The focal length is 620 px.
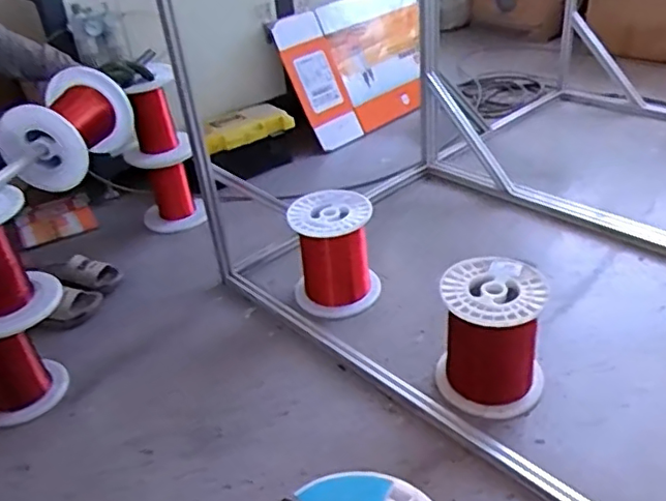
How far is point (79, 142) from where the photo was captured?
1380mm

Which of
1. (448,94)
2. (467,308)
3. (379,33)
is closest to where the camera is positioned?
(467,308)

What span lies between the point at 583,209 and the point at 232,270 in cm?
96.7

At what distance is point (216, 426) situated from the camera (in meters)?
1.210

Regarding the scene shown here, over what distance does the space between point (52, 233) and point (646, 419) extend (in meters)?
1.749

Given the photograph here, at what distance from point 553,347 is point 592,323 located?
4.96 inches

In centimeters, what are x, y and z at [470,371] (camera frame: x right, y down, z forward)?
(26.3, 23.1, 119.3)

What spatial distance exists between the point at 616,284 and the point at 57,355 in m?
1.352

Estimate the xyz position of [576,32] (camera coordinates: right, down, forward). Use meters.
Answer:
(0.880, -0.786, 2.243)

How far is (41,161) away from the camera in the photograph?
1394 mm

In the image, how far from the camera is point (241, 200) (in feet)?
6.435

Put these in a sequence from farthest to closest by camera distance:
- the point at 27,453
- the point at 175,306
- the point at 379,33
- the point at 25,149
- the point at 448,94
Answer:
the point at 379,33 → the point at 448,94 → the point at 175,306 → the point at 25,149 → the point at 27,453

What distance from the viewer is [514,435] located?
1.146 metres

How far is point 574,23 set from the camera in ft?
7.286

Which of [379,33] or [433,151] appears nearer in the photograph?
[433,151]

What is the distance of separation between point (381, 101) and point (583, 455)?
62.00 inches

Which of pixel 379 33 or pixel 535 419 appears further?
pixel 379 33

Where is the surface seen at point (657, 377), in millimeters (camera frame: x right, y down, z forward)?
(647, 253, 1240)

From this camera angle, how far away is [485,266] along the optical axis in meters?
1.192

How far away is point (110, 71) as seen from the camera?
1708mm

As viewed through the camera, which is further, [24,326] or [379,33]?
[379,33]

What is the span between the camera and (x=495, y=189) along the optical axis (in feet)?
6.078

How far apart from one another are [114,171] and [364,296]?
36.91 inches
